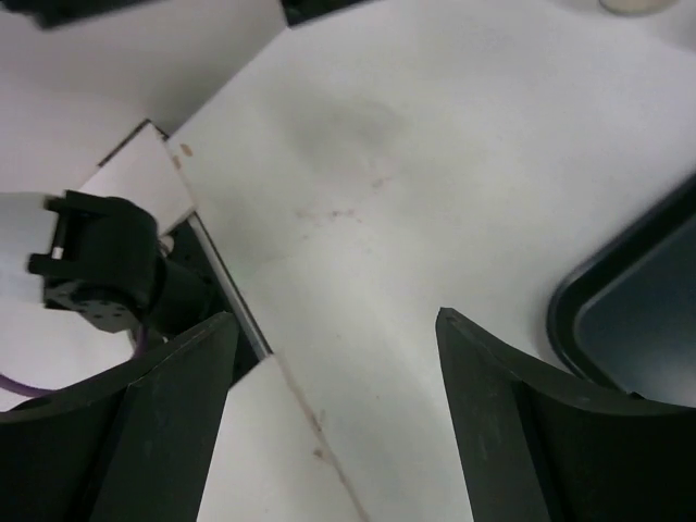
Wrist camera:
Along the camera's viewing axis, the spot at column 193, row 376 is 4.3 inches out.
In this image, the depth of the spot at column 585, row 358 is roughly 10.2 inches.
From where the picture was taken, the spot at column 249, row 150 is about 18.7 inches away.
